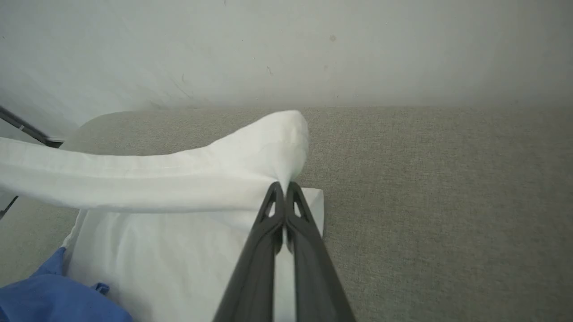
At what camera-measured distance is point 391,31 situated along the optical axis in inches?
11.60

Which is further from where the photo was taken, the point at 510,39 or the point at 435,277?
the point at 510,39

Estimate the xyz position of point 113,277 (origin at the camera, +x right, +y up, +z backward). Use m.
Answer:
(-0.183, -0.125, -0.228)

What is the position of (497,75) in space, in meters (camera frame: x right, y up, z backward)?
(0.298, 0.119, -0.298)

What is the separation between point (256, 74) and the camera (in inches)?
16.62

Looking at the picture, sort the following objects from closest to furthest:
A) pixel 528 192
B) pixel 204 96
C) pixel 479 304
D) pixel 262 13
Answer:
1. pixel 479 304
2. pixel 528 192
3. pixel 262 13
4. pixel 204 96

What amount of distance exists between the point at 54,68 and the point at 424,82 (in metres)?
0.897

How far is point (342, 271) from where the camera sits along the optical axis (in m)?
0.176

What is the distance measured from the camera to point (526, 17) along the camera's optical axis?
23.5 cm

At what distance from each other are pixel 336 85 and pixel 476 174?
0.258 meters

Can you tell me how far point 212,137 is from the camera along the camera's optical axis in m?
0.331

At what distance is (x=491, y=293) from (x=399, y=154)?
0.427ft

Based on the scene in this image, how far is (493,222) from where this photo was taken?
0.167 metres

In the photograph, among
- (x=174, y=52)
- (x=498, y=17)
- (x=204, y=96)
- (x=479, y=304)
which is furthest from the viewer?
(x=204, y=96)

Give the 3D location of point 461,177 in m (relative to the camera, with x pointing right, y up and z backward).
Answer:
(0.158, -0.016, -0.195)

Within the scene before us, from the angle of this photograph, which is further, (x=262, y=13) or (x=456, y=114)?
(x=262, y=13)

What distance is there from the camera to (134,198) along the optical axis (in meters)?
0.164

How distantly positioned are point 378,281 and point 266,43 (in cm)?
36.0

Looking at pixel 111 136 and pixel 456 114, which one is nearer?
pixel 456 114

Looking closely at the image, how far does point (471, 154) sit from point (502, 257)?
96mm

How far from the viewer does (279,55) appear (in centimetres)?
37.4

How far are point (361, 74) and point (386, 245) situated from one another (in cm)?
28.0

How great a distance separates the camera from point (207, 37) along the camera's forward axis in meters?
0.384
